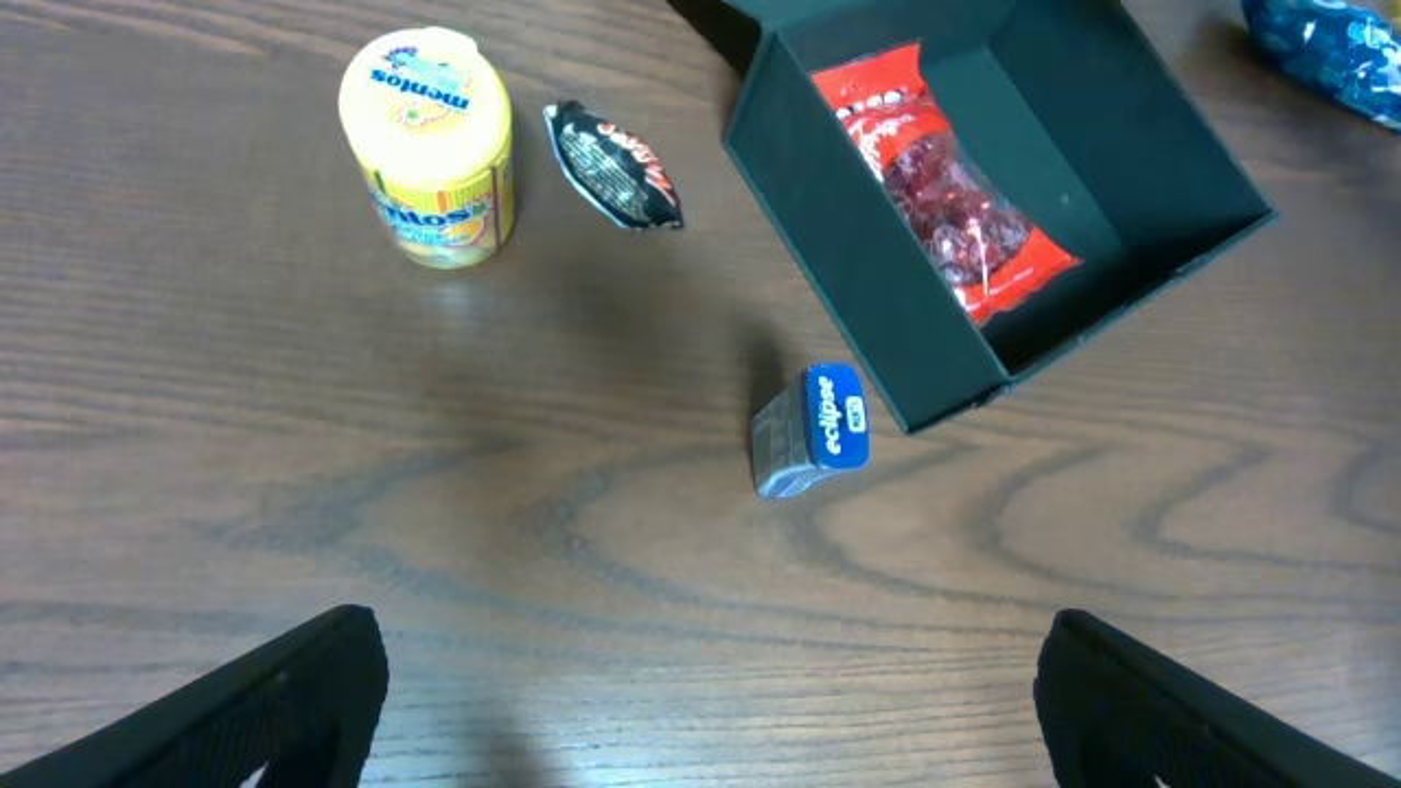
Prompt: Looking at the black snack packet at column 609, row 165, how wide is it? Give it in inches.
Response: Approximately 1.5 inches.

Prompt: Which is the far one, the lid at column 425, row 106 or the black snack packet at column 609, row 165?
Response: The black snack packet.

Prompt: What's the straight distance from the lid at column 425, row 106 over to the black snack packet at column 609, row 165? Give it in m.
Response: Approximately 0.109 meters.

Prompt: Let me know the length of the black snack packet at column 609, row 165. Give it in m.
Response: Approximately 0.080 meters.

